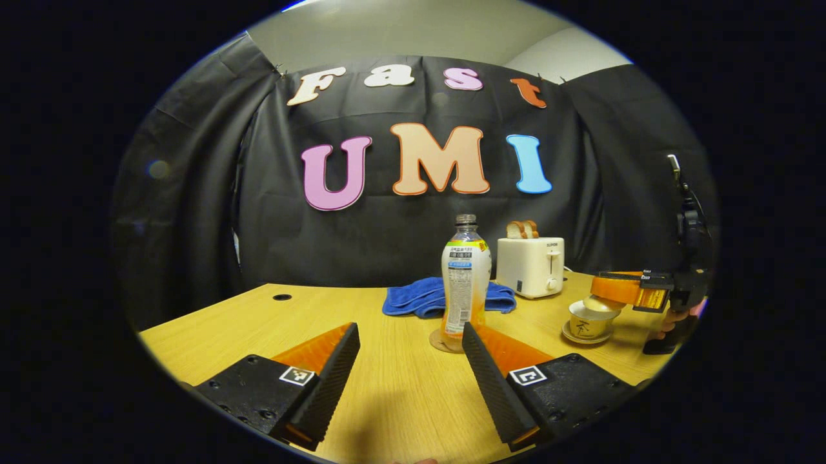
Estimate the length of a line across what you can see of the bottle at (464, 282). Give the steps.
Actual size ≈ 6.0 cm
Edge pixels: (443, 282), (489, 283)
Size in pixels = √((489 − 443)² + (283 − 282)²) = 46 px
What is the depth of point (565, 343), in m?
0.216
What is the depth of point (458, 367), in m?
0.214
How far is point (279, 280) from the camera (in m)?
0.755
